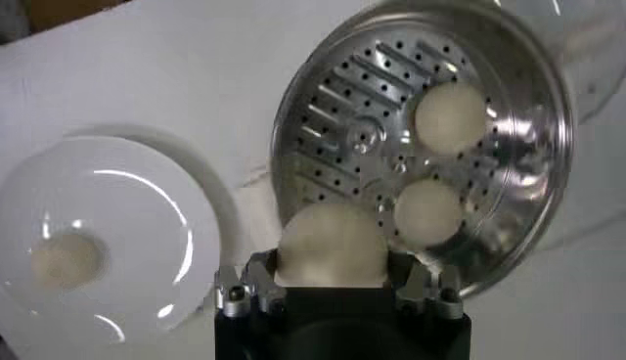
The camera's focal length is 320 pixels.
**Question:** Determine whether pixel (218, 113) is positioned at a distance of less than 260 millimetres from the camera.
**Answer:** no

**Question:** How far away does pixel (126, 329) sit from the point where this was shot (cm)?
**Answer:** ~51.5 centimetres

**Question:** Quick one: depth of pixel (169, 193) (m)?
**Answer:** ~0.475 metres

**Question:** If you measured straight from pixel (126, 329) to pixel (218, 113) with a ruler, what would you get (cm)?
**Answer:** ~37.9 centimetres

